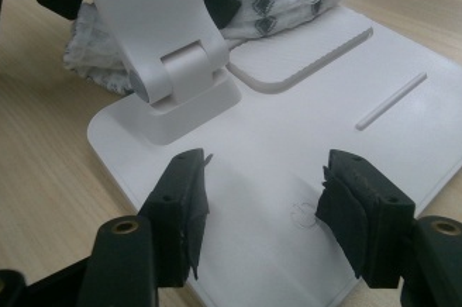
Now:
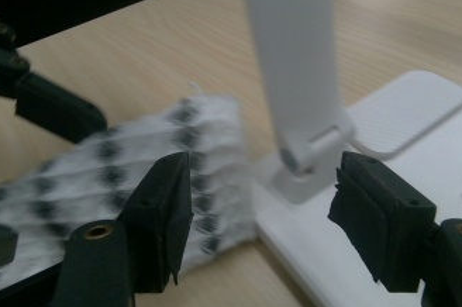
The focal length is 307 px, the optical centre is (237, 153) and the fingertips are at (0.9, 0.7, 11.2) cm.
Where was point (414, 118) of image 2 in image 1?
[312, 47]
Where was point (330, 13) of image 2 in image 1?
out of view
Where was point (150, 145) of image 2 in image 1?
out of view
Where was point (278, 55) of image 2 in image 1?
out of view
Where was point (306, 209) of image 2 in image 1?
[170, 149]
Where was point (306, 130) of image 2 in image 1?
[158, 46]
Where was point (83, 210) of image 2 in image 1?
out of view
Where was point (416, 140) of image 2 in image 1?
[312, 69]
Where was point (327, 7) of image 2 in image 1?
out of view
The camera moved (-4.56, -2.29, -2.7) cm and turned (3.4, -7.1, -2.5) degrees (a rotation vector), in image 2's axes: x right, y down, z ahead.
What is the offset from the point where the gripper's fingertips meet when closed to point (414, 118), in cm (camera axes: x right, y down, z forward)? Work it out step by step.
In image 1: (312, 47)
Lens distortion: small
Corrected for the turn = (312, 47) rotated by (-3.4, 7.1, 2.5) degrees = (356, 68)
Disparity in x = 356 - 414 = -58 px
Pixels from centre = 356 - 237 = 119 px
Depth = (focal length · move right - pixels from centre · move ahead) / disparity = (307 · (-4.56) - 119 · (-2.7)) / (-58) = (-1399.92 - (-321.3)) / (-58) = -1078.62 / (-58) = 18.6 cm
Right of the camera = (x - centre x) · depth / focal length = (414 - 237) · 18.6 / 307 = 10.7 cm
Down from the camera = (y - centre y) · depth / focal length = (118 - 153) · 18.6 / 307 = -2.1 cm
Offset = (right, down, depth) - fingertips = (10.7, -2.1, 18.6) - (0.9, 0.7, 11.2) = (9.8, -2.8, 7.4) cm
If I closed now, would that point be between the fingertips? no
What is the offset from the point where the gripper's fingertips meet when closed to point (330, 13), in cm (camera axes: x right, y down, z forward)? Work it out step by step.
In image 1: out of view, so can't triangulate
Depth ≈ 12.3 cm
Right of the camera = (x - centre x) · depth / focal length = (330 - 237) · 12.3 / 307 = 3.7 cm
Down from the camera = (y - centre y) · depth / focal length = (13 - 153) · 12.3 / 307 = -5.6 cm
Offset = (right, down, depth) - fingertips = (3.7, -5.6, 12.3) - (0.9, 0.7, 11.2) = (2.8, -6.3, 1.1) cm
If I closed now, would that point be between the fingertips? no
